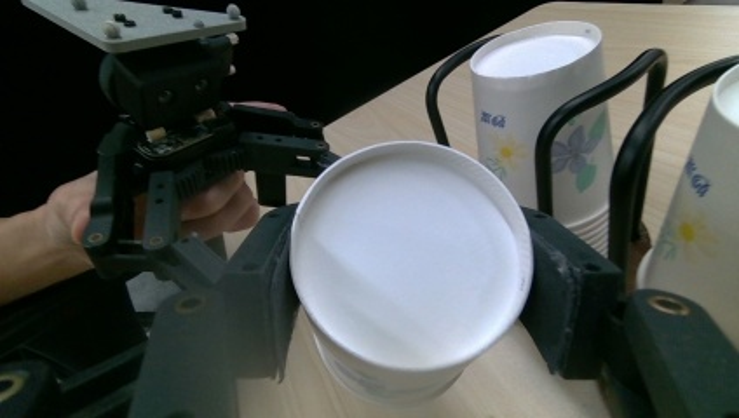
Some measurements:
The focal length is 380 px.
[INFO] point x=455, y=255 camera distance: 8.4 cm.
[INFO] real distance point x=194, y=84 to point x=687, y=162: 19.2 cm.
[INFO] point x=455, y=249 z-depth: 8.4 cm.
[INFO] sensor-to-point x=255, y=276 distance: 6.9 cm.
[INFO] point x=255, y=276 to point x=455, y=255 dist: 4.2 cm.
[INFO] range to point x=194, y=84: 17.6 cm.
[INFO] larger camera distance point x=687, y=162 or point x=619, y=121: Point x=619, y=121.
